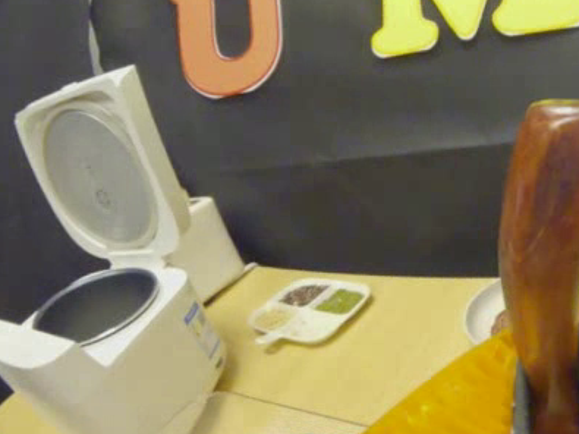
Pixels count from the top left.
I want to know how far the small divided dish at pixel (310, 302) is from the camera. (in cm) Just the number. 71.0
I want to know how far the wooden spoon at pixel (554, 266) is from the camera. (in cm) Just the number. 8.7
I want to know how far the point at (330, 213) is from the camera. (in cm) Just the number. 84.2
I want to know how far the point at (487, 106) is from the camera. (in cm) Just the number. 62.1
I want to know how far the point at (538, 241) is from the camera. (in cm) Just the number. 8.7
